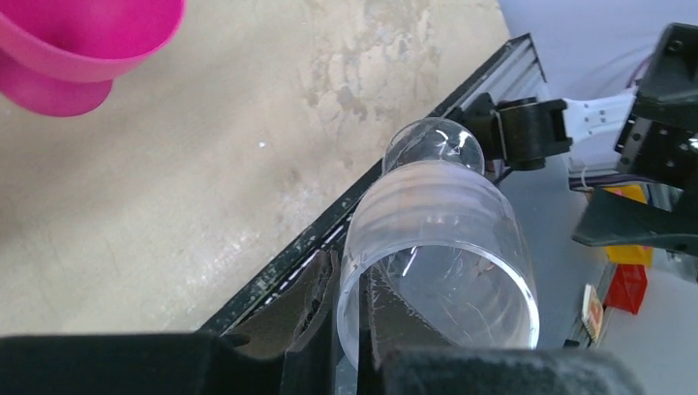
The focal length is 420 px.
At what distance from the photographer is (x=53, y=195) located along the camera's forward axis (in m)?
0.309

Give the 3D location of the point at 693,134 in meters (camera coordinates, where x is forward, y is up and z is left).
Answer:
(0.261, 0.042, -0.230)

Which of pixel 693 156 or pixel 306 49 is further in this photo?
pixel 306 49

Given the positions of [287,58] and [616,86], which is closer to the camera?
[287,58]

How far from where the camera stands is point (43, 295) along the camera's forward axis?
304 millimetres

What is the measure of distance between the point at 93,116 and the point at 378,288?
1.019 ft

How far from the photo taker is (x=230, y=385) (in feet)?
0.114

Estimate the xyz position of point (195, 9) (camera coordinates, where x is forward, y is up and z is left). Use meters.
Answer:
(0.375, 0.169, 0.137)

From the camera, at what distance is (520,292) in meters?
0.119

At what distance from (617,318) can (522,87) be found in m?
2.581

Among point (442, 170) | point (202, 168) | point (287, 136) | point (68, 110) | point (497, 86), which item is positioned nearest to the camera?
point (442, 170)

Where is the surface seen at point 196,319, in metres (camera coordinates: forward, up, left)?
(0.368, -0.106, 0.131)

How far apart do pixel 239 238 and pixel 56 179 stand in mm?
147

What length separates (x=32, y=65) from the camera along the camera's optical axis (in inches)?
8.04

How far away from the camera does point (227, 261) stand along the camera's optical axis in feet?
1.271

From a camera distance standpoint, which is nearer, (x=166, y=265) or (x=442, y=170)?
(x=442, y=170)

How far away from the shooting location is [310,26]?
45.1 centimetres

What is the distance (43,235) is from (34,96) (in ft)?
0.322

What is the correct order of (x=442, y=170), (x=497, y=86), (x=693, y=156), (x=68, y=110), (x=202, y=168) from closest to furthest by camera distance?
(x=442, y=170), (x=693, y=156), (x=68, y=110), (x=202, y=168), (x=497, y=86)

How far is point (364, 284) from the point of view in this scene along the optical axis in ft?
0.353

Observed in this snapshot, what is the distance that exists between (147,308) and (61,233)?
0.278ft

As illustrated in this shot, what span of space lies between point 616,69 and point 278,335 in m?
0.797

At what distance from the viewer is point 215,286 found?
37.9cm
